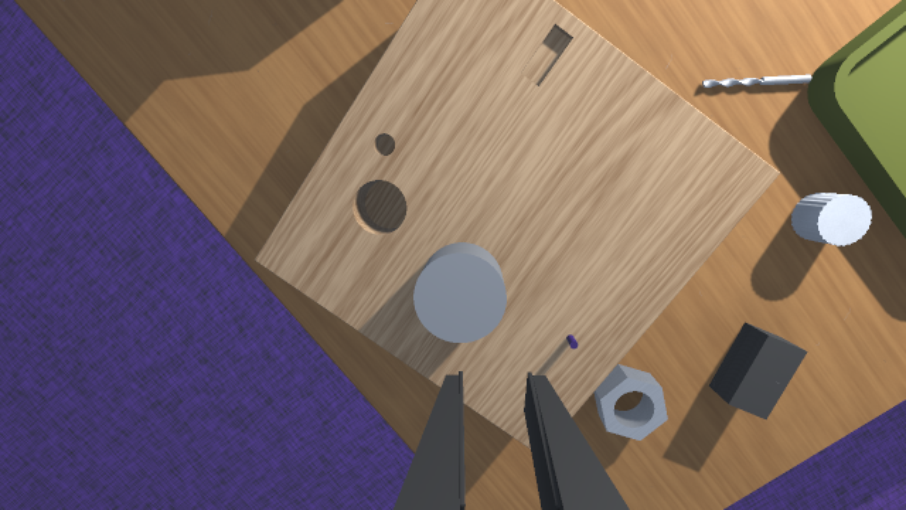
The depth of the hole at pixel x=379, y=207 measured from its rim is 27 mm.
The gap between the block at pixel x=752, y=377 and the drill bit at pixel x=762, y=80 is 145 mm.
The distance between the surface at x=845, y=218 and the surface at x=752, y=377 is 104 mm.
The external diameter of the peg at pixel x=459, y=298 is 44 mm.
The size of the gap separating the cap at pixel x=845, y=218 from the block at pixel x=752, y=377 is 62 mm.
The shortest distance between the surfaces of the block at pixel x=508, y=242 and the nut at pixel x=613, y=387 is 23 mm.
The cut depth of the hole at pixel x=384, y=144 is 10 mm.
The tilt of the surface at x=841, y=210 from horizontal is 0°.
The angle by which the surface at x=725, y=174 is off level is 0°.
